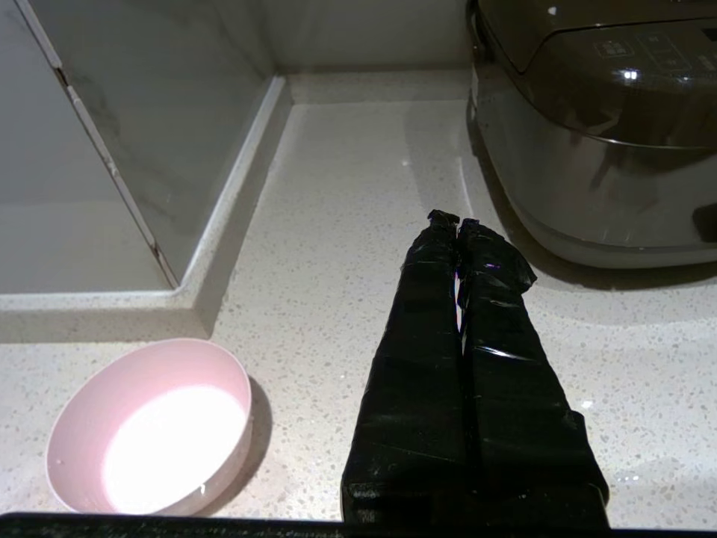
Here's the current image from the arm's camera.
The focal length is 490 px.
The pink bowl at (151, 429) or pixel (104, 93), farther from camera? The pink bowl at (151, 429)
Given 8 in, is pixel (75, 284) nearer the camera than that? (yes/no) No
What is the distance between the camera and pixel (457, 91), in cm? 61.9 cm
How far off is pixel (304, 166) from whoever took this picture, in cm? 55.1 cm
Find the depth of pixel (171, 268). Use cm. 34.6 cm
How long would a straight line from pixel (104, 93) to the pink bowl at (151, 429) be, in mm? 209 mm
